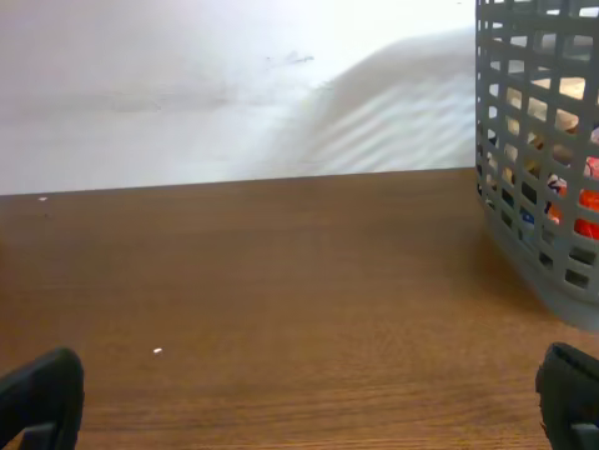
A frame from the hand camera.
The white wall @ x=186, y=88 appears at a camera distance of 57.9 cm.
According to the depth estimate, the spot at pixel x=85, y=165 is 64.5 cm from the camera.
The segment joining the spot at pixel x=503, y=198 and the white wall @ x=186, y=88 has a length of 43.9 cm.
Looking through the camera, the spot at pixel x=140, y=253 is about 48.6 cm away.
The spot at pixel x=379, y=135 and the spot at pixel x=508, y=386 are 40.6 cm apart.
